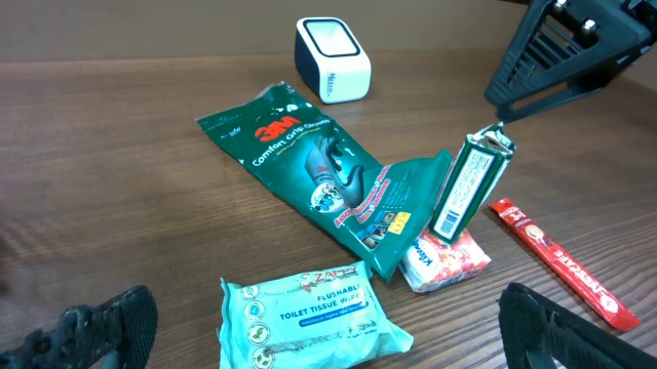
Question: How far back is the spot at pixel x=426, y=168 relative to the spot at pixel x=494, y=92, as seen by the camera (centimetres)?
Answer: 8.5

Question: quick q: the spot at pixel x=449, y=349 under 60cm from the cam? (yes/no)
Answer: yes

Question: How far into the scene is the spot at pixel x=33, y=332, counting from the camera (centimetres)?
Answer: 22.1

